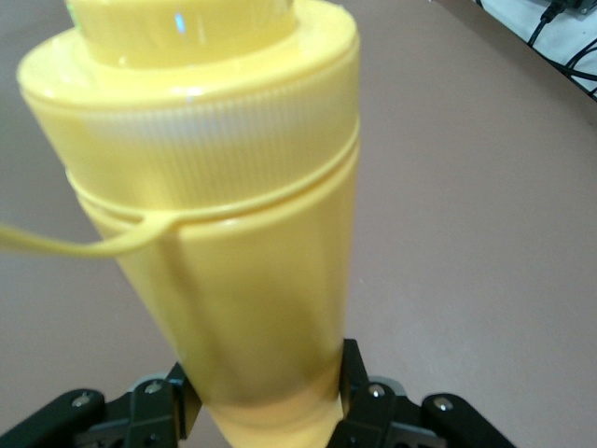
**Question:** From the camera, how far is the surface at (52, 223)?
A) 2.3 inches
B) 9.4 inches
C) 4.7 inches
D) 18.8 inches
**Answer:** D

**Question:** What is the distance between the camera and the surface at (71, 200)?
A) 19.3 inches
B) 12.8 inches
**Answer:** A

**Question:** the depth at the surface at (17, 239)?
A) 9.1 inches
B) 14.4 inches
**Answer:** B

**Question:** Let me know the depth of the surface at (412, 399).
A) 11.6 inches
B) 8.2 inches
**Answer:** A

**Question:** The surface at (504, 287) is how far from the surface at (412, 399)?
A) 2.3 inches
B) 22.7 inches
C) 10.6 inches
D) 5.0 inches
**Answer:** D

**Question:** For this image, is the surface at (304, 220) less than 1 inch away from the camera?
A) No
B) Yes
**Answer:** A

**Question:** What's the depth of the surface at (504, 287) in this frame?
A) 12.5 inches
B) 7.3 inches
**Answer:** A

